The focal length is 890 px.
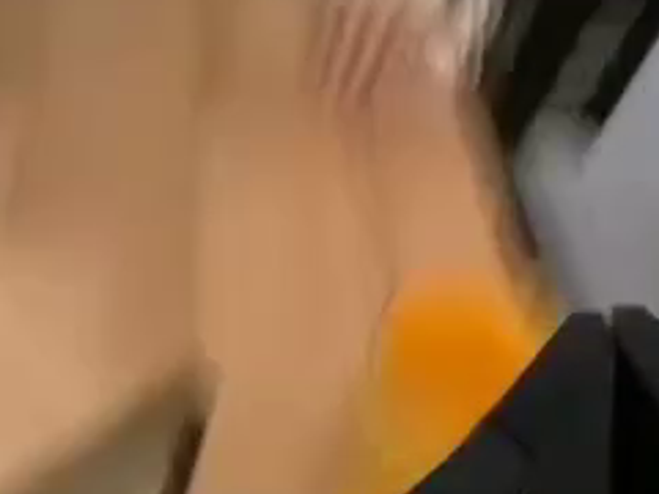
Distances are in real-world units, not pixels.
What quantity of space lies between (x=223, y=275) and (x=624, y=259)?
135.6 centimetres

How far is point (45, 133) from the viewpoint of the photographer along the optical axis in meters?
0.519

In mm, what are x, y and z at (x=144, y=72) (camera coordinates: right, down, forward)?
(-107, -105, 562)

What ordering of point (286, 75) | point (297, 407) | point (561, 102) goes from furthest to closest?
point (561, 102)
point (286, 75)
point (297, 407)

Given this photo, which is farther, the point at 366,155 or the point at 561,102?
the point at 561,102

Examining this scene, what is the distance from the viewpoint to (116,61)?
0.561 metres

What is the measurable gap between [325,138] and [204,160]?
77 millimetres

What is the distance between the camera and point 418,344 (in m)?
0.402

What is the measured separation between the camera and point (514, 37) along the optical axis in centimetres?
81.6

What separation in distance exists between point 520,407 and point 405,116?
526mm

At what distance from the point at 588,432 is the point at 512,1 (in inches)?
30.19

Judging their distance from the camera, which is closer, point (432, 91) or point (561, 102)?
point (432, 91)

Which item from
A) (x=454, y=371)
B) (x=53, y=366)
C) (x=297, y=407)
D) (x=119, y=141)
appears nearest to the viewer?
(x=53, y=366)

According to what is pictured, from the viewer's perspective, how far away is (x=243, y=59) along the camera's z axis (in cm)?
58.8

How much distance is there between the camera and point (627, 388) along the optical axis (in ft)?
0.273

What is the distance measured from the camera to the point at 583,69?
33.05 inches

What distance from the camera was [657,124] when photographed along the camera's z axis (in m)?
1.964

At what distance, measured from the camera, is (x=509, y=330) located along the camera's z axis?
15.63 inches

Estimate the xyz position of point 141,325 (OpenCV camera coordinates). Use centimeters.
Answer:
(-8.8, 3.8, 46.5)

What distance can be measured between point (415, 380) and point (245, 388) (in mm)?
90

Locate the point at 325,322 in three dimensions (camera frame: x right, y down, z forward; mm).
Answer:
(0, 40, 487)

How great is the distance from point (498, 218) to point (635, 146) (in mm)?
1482

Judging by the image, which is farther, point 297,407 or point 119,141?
point 119,141
